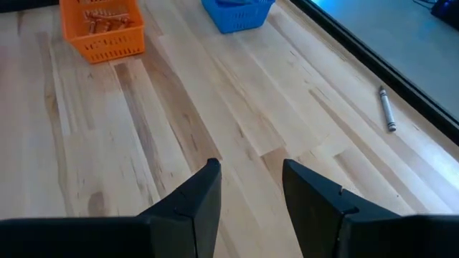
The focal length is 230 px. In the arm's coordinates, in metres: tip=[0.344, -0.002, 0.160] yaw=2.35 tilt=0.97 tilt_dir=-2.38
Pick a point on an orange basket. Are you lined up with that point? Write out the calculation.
Orange basket: pixel (102, 46)
Where the gripper would land if lowered straight down: (238, 237)
Gap right in the image: about -0.210 m
Gap up in the image: about 0.261 m
Image right, in the arm's axes = (cos(yaw), sin(yaw)) = (cos(2.35), sin(2.35)) = (-0.703, 0.711)
Image up, in the arm's axes = (-sin(yaw), cos(yaw)) = (-0.711, -0.703)
Move = gap right * image right + gap up * image up = -0.210 * (-0.703, 0.711) + 0.261 * (-0.711, -0.703) = (-0.038, -0.333) m
New position = tip + move = (0.344, -0.002) + (-0.038, -0.333) = (0.306, -0.335) m
Distance to move = sqrt((-0.038)^2 + (-0.333)^2) = 0.335 m
Lined up (within 0.02 m)? 0.335 >= 0.02, so no
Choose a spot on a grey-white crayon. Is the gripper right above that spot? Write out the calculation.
Grey-white crayon: pixel (384, 99)
Where the gripper would land if lowered straight down: (238, 237)
Gap right in the image: about 0.239 m
Gap up in the image: about 0.208 m
Image right, in the arm's axes = (cos(yaw), sin(yaw)) = (cos(2.35), sin(2.35)) = (-0.703, 0.711)
Image up, in the arm's axes = (-sin(yaw), cos(yaw)) = (-0.711, -0.703)
Move = gap right * image right + gap up * image up = 0.239 * (-0.703, 0.711) + 0.208 * (-0.711, -0.703) = (-0.316, 0.024) m
New position = tip + move = (0.344, -0.002) + (-0.316, 0.024) = (0.028, 0.022) m
Distance to move = sqrt((-0.316)^2 + 0.024^2) = 0.317 m
Lined up (within 0.02 m)? 0.317 >= 0.02, so no
